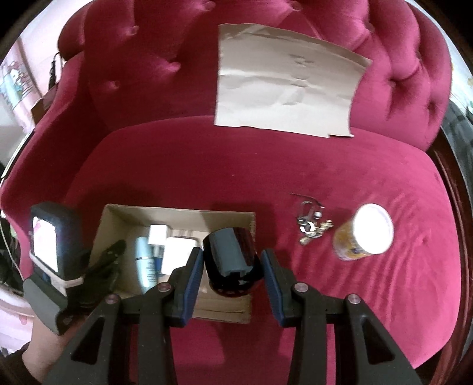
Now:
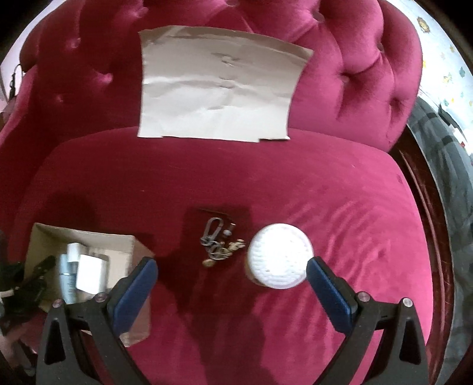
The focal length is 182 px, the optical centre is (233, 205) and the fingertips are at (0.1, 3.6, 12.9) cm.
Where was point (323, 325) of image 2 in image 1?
[386, 298]
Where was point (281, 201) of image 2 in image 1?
[353, 190]
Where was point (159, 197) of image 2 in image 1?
[250, 181]
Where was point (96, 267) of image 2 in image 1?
[186, 249]
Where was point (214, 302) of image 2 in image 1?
[309, 275]
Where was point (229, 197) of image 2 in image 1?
[313, 184]
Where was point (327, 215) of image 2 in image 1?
[387, 204]
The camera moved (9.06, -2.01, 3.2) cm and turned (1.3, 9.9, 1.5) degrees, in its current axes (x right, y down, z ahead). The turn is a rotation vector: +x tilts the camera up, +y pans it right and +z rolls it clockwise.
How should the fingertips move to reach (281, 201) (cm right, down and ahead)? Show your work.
In image 1: (353, 190)
Lens distortion: too large to triangulate
Estimated depth ≈ 27.4 cm
Right of the camera ≈ 7.4 cm
Down from the camera ≈ -0.5 cm
From the fingertips = (right, down, depth) - fingertips = (7.4, -0.5, 27.4) - (0.1, 3.6, 12.9) = (7.3, -4.1, 14.5) cm
Is that point where the fingertips would close? no
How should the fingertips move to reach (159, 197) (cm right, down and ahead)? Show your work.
In image 1: (250, 181)
Lens distortion: too large to triangulate
Estimated depth ≈ 26.6 cm
Right of the camera ≈ -11.4 cm
Down from the camera ≈ -1.2 cm
From the fingertips = (right, down, depth) - fingertips = (-11.4, -1.2, 26.6) - (0.1, 3.6, 12.9) = (-11.5, -4.8, 13.7) cm
Is that point where the fingertips would close? no
